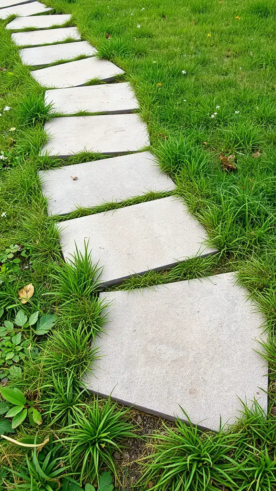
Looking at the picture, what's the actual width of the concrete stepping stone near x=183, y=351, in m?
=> 0.48
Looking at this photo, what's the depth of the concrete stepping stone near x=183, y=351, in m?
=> 1.41
